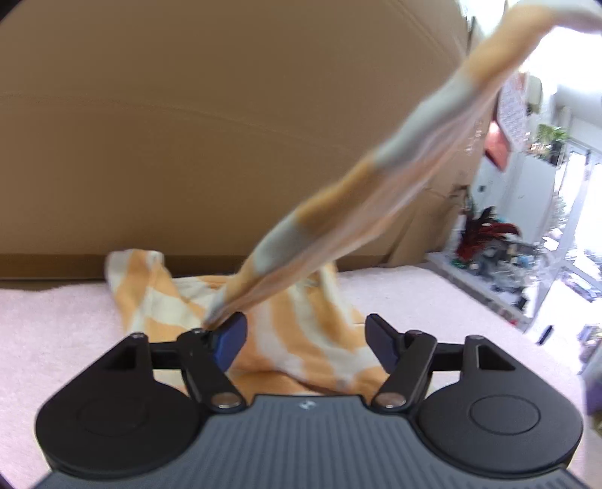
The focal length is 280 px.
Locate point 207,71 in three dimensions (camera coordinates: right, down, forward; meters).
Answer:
(-0.077, -0.137, 0.173)

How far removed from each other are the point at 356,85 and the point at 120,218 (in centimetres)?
26.1

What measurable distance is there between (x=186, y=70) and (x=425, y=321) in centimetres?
35.9

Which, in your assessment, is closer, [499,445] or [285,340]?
[499,445]

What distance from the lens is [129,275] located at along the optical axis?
19.2 cm

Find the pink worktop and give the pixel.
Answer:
(57, 324)

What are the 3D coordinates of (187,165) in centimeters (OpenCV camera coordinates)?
(-9.9, -7.0, 20.8)

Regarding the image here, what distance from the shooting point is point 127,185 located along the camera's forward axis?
18.3 cm

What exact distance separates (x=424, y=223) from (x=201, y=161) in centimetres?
43.6

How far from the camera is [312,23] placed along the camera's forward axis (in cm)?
19.3

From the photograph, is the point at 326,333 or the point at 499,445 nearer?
the point at 499,445

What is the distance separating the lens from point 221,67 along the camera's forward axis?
17.7 centimetres

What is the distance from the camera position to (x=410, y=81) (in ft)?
0.980

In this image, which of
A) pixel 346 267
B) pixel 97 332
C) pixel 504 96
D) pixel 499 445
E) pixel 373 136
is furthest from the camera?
pixel 504 96

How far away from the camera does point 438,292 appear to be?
425mm

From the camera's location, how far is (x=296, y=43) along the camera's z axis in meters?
0.198

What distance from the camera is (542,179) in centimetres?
83.2

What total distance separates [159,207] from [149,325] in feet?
0.338
